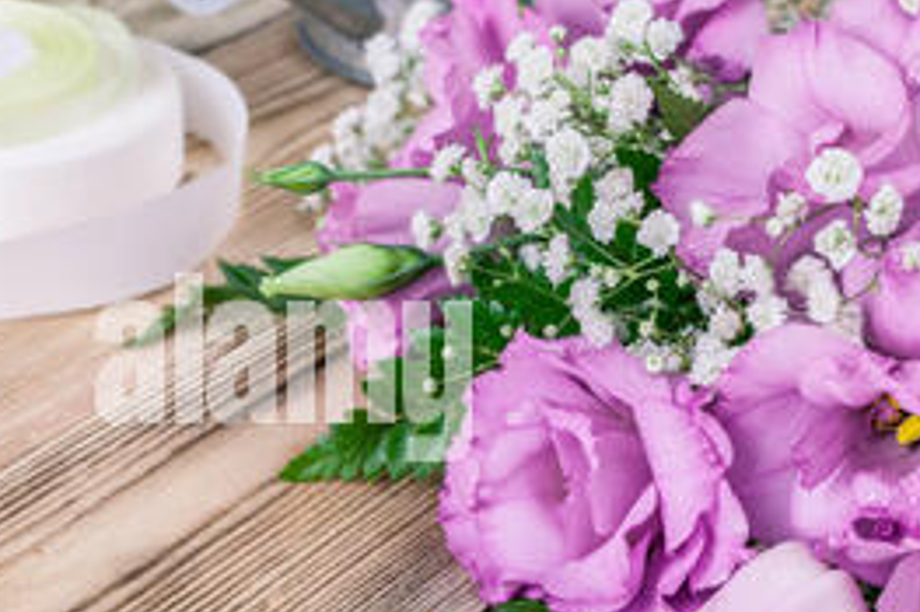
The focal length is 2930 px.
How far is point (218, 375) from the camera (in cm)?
72.0
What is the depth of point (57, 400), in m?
0.713
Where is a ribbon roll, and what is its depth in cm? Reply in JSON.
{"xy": [64, 250], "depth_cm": 73.9}
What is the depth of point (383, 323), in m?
0.680
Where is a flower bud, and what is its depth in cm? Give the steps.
Position in the image: (351, 274)
Endpoints: (260, 288), (432, 260)
Apparent size = √((432 - 260)² + (288 - 260)²) = 174 px
Real size ≈ 3.9 cm
Distance from the camera = focal length × real size / apparent size = 2930 × 3.9 / 174 = 65.7 cm
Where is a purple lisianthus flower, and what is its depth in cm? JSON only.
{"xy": [890, 428], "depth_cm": 59.4}
